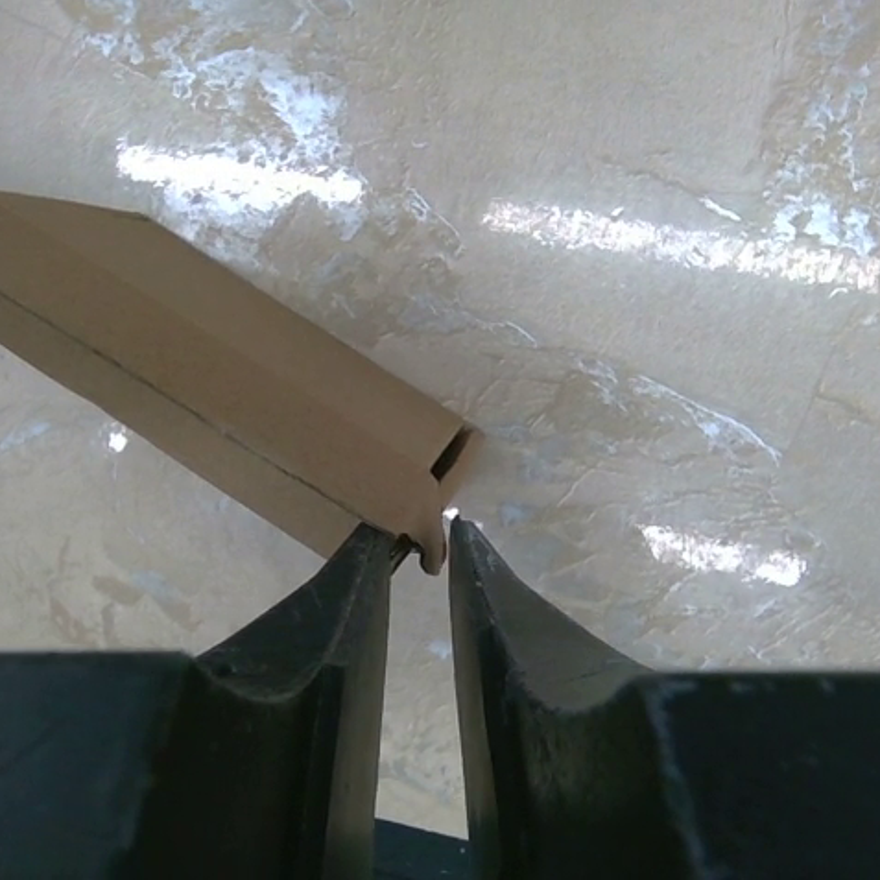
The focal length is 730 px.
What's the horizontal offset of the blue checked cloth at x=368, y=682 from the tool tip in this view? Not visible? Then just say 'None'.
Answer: None
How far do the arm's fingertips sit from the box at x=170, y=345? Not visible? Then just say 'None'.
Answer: 6.4 centimetres
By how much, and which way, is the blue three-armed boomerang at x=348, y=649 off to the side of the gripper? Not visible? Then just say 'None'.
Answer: None
